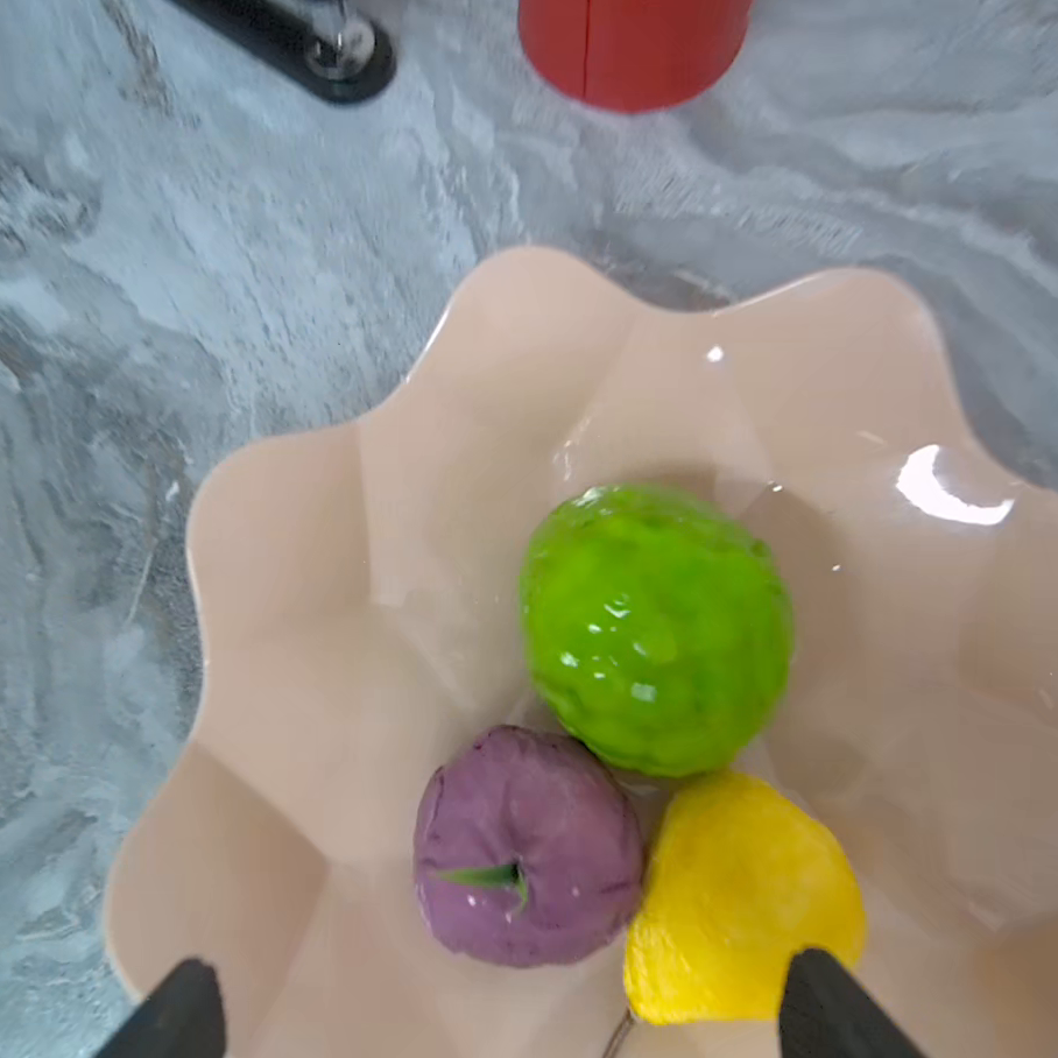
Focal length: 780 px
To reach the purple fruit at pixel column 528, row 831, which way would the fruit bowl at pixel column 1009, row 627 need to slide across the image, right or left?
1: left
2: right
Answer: 1
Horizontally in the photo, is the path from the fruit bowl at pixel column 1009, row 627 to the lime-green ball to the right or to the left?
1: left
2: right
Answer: 1
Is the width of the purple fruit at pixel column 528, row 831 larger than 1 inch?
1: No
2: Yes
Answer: 2
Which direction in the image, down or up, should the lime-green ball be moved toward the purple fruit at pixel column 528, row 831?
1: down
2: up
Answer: 1
